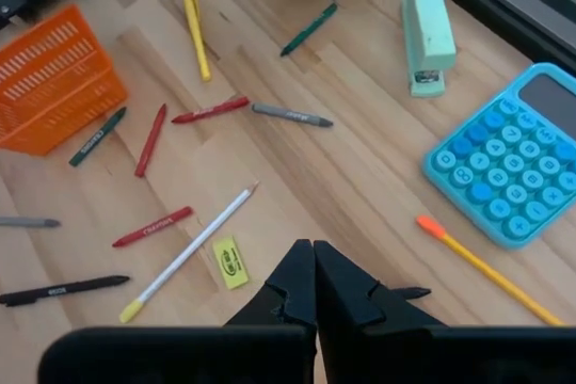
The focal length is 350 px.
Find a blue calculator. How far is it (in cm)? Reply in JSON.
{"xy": [537, 147], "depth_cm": 29.6}
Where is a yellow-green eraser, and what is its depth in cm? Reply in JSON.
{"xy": [232, 266], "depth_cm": 32.4}
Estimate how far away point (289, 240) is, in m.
0.328
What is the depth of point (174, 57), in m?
0.413
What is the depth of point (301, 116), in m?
0.360
